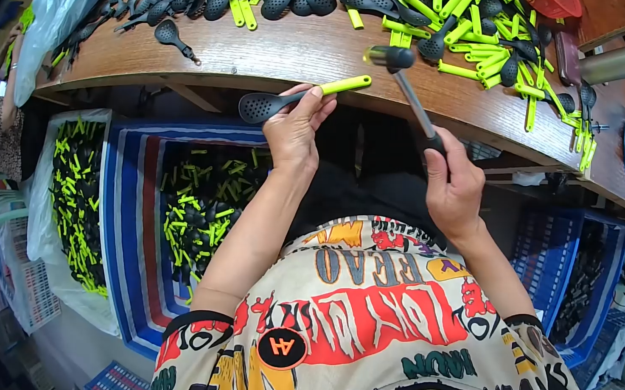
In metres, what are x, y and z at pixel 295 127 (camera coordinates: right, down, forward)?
(-0.021, -0.081, 0.307)

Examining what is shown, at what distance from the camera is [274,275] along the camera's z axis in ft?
0.82

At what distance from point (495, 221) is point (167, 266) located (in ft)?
5.25

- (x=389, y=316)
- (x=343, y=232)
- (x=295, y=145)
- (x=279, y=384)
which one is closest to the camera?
(x=279, y=384)

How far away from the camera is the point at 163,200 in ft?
3.40

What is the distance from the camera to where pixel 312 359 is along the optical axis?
0.17 metres

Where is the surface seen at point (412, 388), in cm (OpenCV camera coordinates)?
(6.3, 13.5, 13.4)

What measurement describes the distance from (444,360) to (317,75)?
0.36 meters

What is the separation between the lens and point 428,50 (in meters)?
0.32

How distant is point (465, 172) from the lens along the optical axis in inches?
9.12

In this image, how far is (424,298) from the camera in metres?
0.22

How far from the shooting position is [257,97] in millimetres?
326

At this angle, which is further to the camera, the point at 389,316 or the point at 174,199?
the point at 174,199

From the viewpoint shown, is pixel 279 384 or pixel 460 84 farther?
pixel 460 84

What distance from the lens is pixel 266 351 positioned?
173mm

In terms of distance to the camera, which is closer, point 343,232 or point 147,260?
point 343,232

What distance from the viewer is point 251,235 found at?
0.31m

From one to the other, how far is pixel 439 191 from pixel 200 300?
0.33m

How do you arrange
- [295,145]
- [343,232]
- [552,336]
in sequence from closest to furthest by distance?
[295,145]
[343,232]
[552,336]

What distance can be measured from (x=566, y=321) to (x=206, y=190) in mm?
2013

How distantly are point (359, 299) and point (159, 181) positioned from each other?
1.05 metres

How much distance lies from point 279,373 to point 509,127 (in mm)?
443

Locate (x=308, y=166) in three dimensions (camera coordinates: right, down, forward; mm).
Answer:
(-6, -35, 320)
